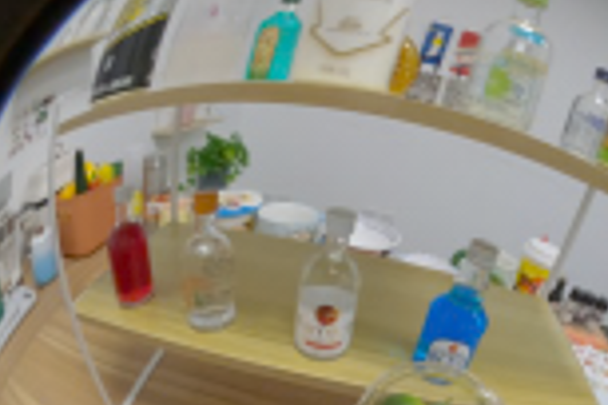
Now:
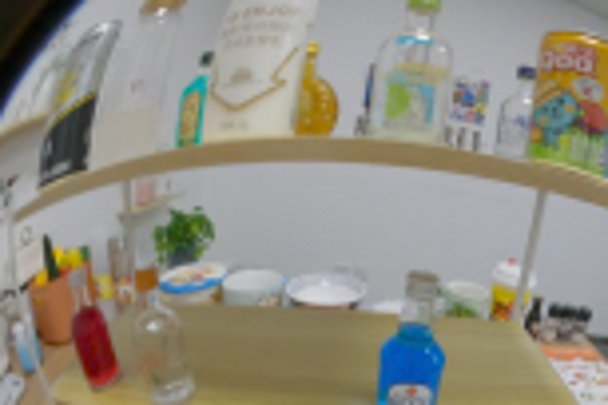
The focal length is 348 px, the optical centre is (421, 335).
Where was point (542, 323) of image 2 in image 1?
[562, 304]
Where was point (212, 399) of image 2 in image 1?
[252, 327]
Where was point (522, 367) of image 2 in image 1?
[545, 343]
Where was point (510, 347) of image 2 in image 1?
[538, 323]
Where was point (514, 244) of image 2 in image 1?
[549, 224]
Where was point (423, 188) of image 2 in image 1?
[464, 149]
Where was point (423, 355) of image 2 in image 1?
[470, 317]
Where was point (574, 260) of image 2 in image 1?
[600, 248]
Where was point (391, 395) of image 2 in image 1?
[433, 348]
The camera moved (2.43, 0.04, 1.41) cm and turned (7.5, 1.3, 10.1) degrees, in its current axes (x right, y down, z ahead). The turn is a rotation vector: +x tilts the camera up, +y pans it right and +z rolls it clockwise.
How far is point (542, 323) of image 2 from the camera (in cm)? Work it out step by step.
Match in image 1: (562, 304)
Lens distortion: too large to triangulate
Depth by eye ≈ 70.6 cm
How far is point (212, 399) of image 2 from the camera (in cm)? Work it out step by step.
Match in image 1: (252, 327)
Lens distortion: too large to triangulate
Depth by eye ≈ 21.6 cm
